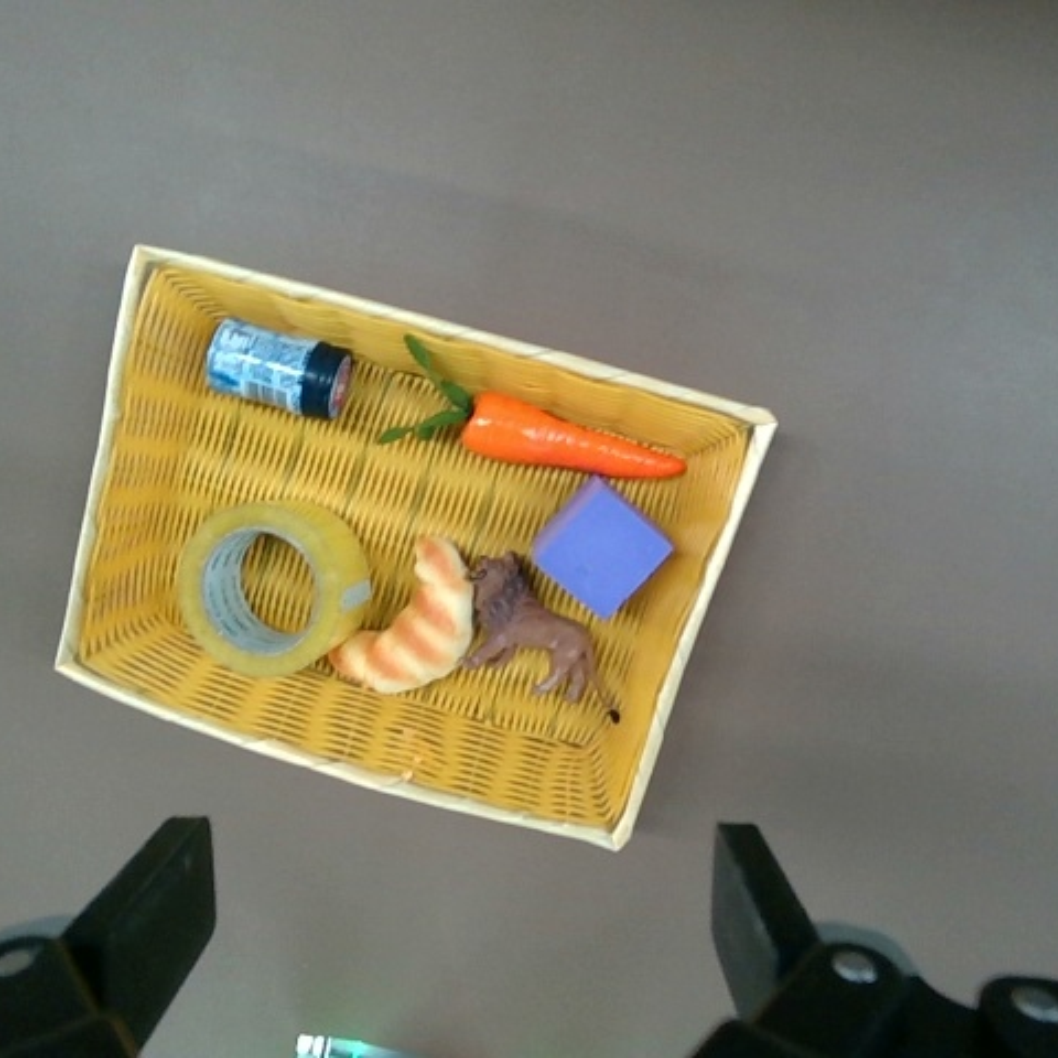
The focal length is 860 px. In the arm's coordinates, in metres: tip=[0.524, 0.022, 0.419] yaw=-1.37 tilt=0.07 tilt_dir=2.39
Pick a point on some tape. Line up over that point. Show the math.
Tape: at (241, 640)
Where the gripper would land: (540, 526)
Gap right in the image: about -0.193 m
Gap up in the image: about -0.068 m
Image right, in the arm's axes = (cos(yaw), sin(yaw)) = (cos(-1.37), sin(-1.37)) = (0.199, -0.980)
Image up, in the arm's axes = (-sin(yaw), cos(yaw)) = (0.980, 0.199)
Move = gap right * image right + gap up * image up = -0.193 * (0.199, -0.980) + (-0.068) * (0.980, 0.199) = (-0.105, 0.176) m
Target = tip + move = (0.524, 0.022) + (-0.105, 0.176) = (0.419, 0.198) m
Length of the move = sqrt((-0.105)^2 + 0.176^2) = 0.205 m
Lined up already (within 0.02 m)? 0.205 >= 0.02, so no
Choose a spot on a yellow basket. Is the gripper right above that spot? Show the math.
Yellow basket: at (470, 743)
Where the gripper would land: (540, 526)
Gap right in the image: about -0.048 m
Gap up in the image: about -0.147 m
Image right, in the arm's axes = (cos(yaw), sin(yaw)) = (cos(-1.37), sin(-1.37)) = (0.199, -0.980)
Image up, in the arm's axes = (-sin(yaw), cos(yaw)) = (0.980, 0.199)
Move = gap right * image right + gap up * image up = -0.048 * (0.199, -0.980) + (-0.147) * (0.980, 0.199) = (-0.154, 0.018) m
Target = tip + move = (0.524, 0.022) + (-0.154, 0.018) = (0.370, 0.040) m
Length of the move = sqrt((-0.154)^2 + 0.018^2) = 0.155 m
Lined up (within 0.02 m)? 0.155 >= 0.02, so no
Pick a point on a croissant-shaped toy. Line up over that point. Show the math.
Croissant-shaped toy: at (397, 660)
Where the gripper would land: (540, 526)
Gap right in the image: about -0.093 m
Gap up in the image: about -0.083 m
Image right, in the arm's axes = (cos(yaw), sin(yaw)) = (cos(-1.37), sin(-1.37)) = (0.199, -0.980)
Image up, in the arm's axes = (-sin(yaw), cos(yaw)) = (0.980, 0.199)
Move = gap right * image right + gap up * image up = -0.093 * (0.199, -0.980) + (-0.083) * (0.980, 0.199) = (-0.100, 0.075) m
Target = tip + move = (0.524, 0.022) + (-0.100, 0.075) = (0.424, 0.097) m
Length of the move = sqrt((-0.100)^2 + 0.075^2) = 0.125 m
Lined up already (within 0.02 m)? 0.125 >= 0.02, so no
